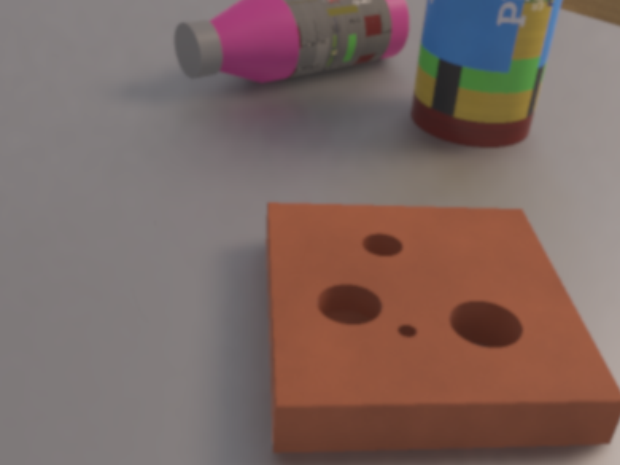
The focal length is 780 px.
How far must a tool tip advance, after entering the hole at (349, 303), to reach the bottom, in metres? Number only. 0.012
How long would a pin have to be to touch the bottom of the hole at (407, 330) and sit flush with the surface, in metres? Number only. 0.004
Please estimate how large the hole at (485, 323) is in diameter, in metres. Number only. 0.025
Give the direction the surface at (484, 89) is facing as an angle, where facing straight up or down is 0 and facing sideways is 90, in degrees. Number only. 90
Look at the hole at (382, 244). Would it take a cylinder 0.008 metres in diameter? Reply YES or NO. YES
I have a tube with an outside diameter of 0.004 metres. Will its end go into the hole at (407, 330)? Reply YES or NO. YES
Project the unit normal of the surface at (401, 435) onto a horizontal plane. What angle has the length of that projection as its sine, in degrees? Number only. 90
